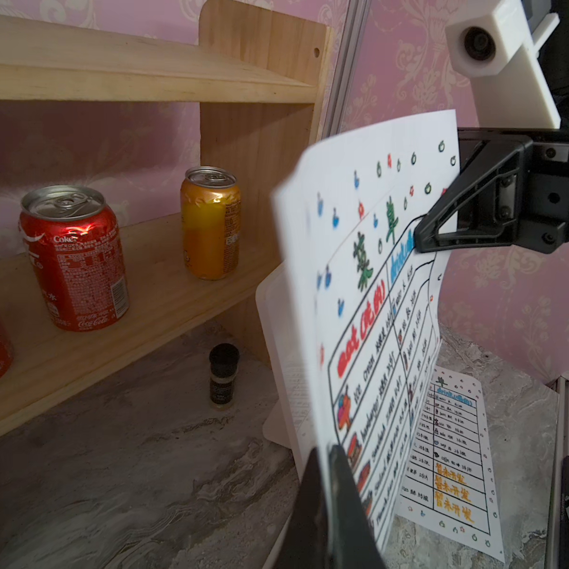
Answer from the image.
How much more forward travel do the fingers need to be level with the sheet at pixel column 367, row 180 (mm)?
68 millimeters

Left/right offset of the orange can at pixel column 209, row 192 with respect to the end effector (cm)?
12.3 centimeters to the left

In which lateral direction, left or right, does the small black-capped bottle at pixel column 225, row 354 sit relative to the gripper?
left

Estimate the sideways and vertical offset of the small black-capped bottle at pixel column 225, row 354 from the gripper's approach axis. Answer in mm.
146 millimeters to the left, then 206 millimeters down

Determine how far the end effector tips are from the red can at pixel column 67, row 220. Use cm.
26.3 centimeters

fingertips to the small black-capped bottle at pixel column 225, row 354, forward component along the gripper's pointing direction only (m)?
0.299 meters

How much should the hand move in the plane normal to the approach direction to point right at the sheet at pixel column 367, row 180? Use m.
0.016 meters to the right, then 0.063 meters up

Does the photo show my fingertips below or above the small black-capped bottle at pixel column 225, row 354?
below

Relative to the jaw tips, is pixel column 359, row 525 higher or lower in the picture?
lower

